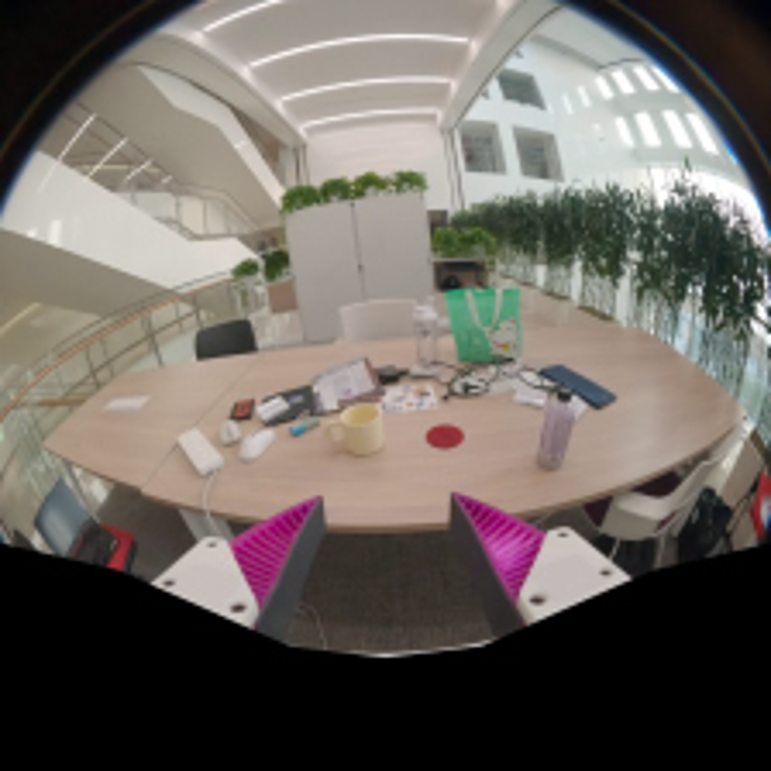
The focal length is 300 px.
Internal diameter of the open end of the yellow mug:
3.2 in
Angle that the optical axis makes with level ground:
27°
